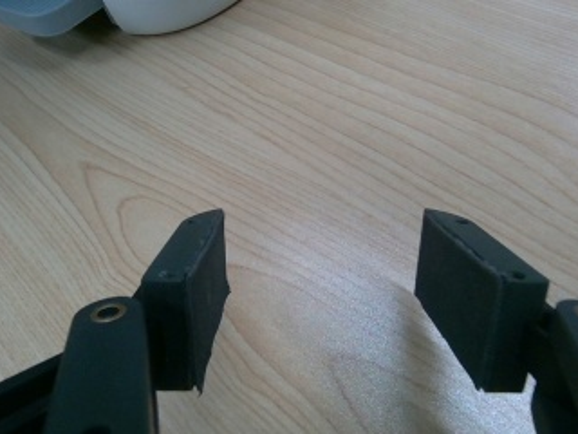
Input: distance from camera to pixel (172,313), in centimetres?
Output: Depth: 6.9 centimetres.
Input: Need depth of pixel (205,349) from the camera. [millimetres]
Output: Its depth is about 78 millimetres.
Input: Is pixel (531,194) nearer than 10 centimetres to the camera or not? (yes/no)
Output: No
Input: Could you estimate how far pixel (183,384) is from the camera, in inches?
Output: I'd say 2.8 inches.
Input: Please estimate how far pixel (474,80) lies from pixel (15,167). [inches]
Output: Straight line: 8.0 inches.
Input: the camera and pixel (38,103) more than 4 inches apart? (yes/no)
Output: Yes
